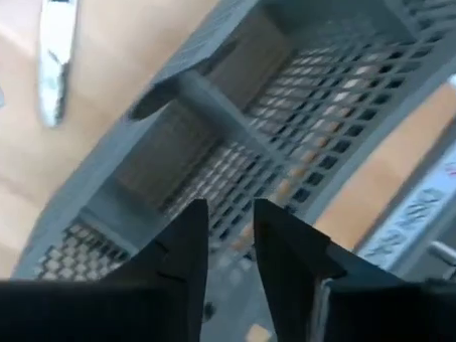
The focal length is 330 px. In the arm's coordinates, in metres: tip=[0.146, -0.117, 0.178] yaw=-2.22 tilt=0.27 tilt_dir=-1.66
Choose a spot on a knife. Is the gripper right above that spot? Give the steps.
Knife: at (58, 15)
Where the gripper would land: (165, 135)
Gap right in the picture ~ -0.078 m
Gap up in the picture ~ 0.095 m
Picture right, in the arm's axes = (cos(yaw), sin(yaw)) = (cos(-2.22), sin(-2.22)) = (-0.605, -0.797)
Picture up, in the arm's axes = (-sin(yaw), cos(yaw)) = (0.797, -0.605)
Move = gap right * picture right + gap up * picture up = -0.078 * (-0.605, -0.797) + 0.095 * (0.797, -0.605) = (0.123, 0.005) m
New position = tip + move = (0.146, -0.117) + (0.123, 0.005) = (0.269, -0.112) m
Distance to move = sqrt(0.123**2 + 0.005**2) = 0.123 m
Lined up (within 0.02 m)? 0.123 >= 0.02, so no
